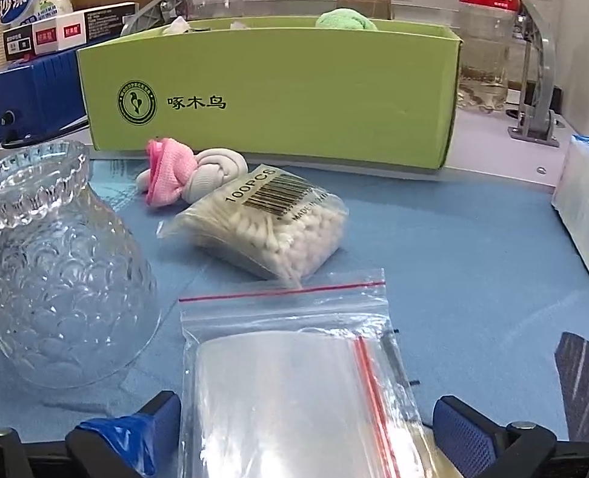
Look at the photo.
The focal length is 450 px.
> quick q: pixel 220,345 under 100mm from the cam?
No
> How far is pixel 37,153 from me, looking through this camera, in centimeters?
Approx. 16.1cm
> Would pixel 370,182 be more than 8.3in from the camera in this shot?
Yes
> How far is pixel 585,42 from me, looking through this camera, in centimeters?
Approx. 38.1cm
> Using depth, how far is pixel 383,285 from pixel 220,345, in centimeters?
Approx. 8.3cm
